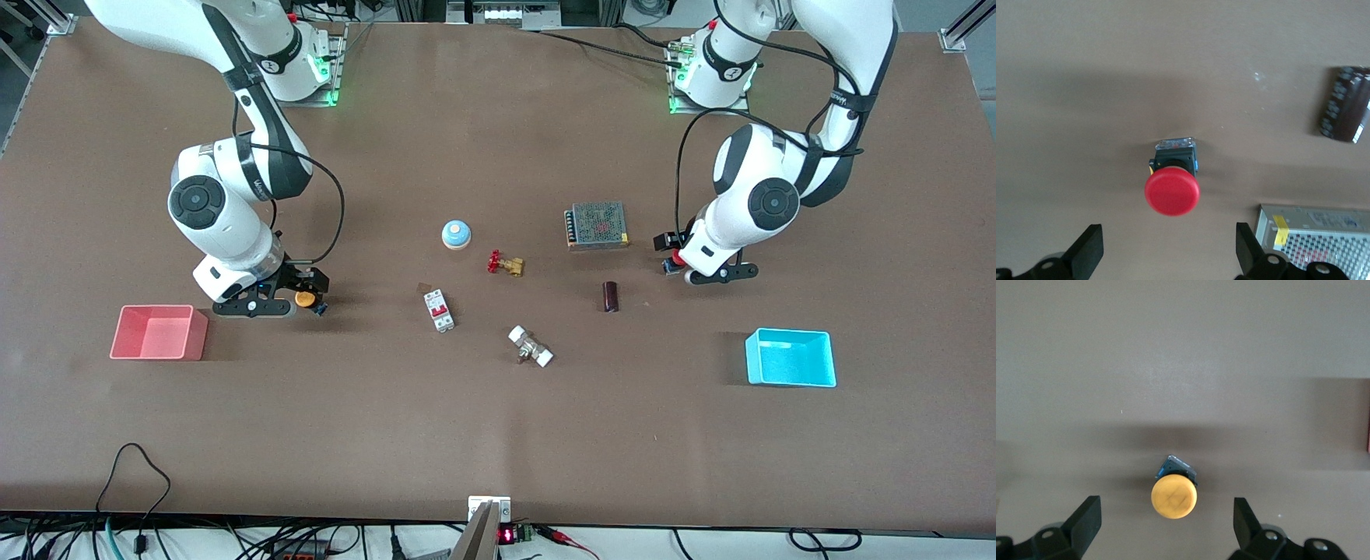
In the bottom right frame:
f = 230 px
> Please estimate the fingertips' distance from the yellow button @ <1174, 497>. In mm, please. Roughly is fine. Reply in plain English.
The yellow button @ <1174, 497> is 26 mm away.
